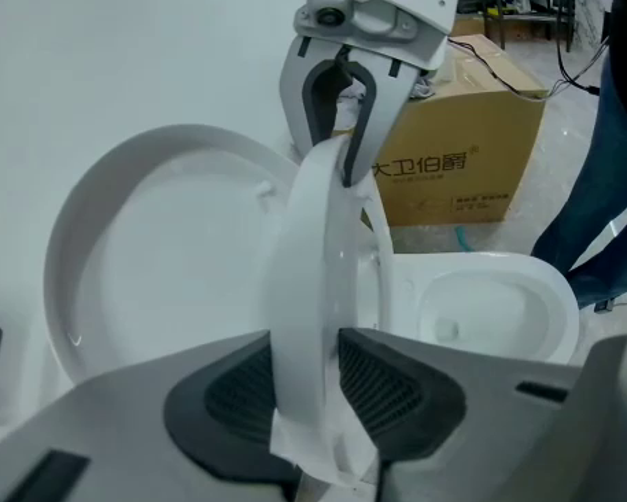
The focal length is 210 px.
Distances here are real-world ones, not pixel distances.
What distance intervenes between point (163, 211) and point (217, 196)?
0.07 metres

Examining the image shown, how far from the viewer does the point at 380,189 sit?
788mm

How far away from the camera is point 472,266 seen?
0.43 m

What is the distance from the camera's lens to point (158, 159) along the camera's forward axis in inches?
6.44

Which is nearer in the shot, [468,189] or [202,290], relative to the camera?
[202,290]

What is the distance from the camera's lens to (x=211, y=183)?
218 mm

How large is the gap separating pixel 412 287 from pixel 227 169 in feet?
1.53

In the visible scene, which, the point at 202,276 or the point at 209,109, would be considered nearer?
the point at 202,276

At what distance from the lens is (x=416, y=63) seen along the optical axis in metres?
0.10

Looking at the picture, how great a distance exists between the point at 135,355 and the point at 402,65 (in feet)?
0.99

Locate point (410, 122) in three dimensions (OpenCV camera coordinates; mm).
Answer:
(284, -366, 498)

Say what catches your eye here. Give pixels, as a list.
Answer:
- seat (316, 253)

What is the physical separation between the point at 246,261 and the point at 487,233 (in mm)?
1025

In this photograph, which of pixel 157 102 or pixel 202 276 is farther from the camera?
pixel 157 102

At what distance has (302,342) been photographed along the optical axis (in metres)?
0.08

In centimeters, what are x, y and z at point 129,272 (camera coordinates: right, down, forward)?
(-15.7, 2.1, 14.3)

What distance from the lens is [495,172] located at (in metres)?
0.55

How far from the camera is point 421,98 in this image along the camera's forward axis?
0.44m
